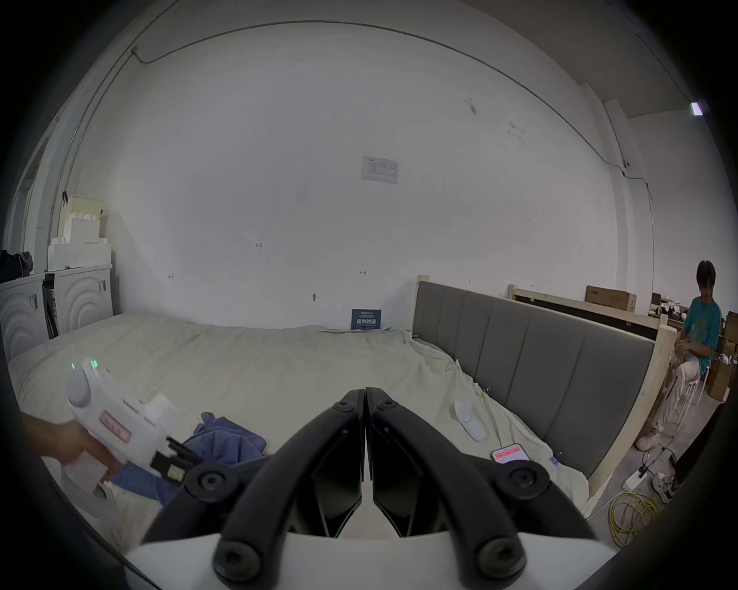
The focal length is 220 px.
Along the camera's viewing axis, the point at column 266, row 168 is 41 inches out.
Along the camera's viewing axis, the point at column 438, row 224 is 51 inches out.
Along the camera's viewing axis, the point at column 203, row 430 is 13 inches out.
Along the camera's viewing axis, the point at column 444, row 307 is 36 inches out.
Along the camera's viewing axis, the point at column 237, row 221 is 42 inches out.
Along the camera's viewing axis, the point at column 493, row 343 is 23 inches out.
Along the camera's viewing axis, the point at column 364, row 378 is 27 inches out.
